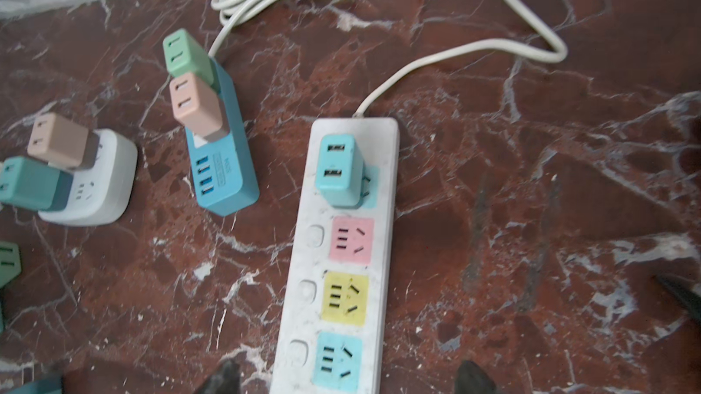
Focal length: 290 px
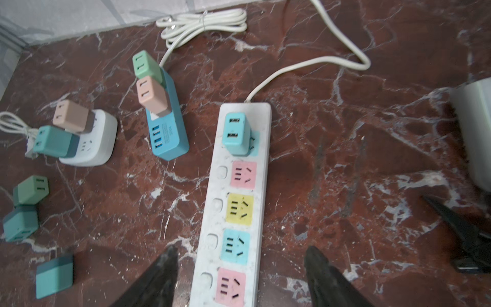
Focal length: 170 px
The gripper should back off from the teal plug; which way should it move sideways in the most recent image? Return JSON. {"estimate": "right"}
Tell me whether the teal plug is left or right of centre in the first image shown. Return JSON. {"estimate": "left"}
